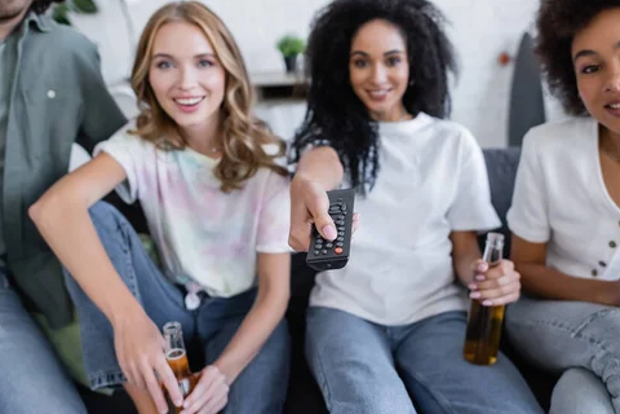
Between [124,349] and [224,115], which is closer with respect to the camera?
[124,349]

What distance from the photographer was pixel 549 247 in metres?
1.27

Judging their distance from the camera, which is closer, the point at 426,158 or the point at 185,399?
the point at 185,399

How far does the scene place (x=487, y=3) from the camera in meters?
2.95

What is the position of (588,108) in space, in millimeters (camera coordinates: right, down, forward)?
(536, -190, 1097)

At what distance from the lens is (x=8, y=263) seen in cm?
131

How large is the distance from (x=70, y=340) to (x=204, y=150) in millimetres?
506

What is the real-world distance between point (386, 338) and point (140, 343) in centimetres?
49

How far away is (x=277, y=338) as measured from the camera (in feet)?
4.07

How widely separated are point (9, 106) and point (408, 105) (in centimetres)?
90

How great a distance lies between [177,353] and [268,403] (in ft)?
0.65

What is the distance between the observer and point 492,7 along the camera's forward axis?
295 centimetres

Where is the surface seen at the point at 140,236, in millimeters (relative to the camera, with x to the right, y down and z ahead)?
(-394, 67, 1342)

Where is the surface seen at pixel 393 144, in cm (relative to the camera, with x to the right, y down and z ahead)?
(19, -14, 127)

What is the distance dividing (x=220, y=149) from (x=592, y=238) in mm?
801

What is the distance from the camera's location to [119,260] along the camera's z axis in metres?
1.16

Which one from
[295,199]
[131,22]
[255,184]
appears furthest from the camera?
[131,22]

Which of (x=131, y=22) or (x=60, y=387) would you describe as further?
(x=131, y=22)

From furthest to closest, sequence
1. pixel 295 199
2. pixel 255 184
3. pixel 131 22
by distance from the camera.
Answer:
pixel 131 22 > pixel 255 184 > pixel 295 199

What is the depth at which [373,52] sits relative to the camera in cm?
126

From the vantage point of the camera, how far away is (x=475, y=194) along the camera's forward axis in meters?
1.26

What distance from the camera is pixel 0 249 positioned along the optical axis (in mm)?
1317

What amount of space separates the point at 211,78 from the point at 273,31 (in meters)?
1.82
